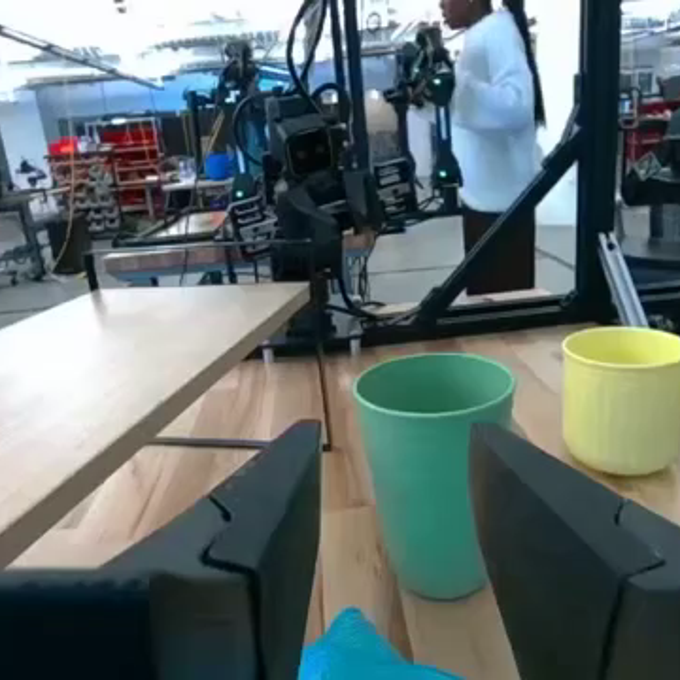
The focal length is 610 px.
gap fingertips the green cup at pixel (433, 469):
0.195 m
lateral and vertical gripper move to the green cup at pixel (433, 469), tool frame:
0.030 m right, 0.103 m down
